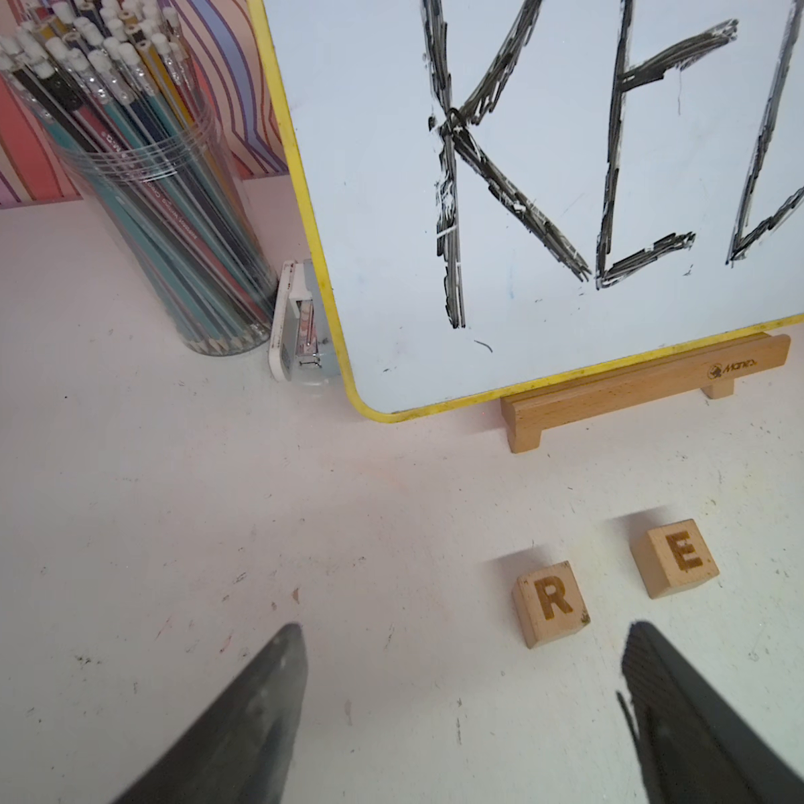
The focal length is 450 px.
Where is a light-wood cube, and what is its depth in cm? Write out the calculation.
Pixel: (545, 593)
Edge pixels: (518, 614), (580, 592)
Apparent span = sqrt((580 - 518)^2 + (614 - 592)^2) = 66 px
Real span ≈ 3.3 cm
Depth = focal length * real span / apparent span = 450 * 3.3 / 66 = 22.5 cm
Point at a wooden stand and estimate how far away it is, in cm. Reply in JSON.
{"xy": [711, 366], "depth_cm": 27.7}
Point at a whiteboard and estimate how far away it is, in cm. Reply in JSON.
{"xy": [456, 143], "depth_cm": 20.2}
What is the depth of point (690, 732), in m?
0.069
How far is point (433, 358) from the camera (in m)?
0.245
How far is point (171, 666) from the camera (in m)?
0.231
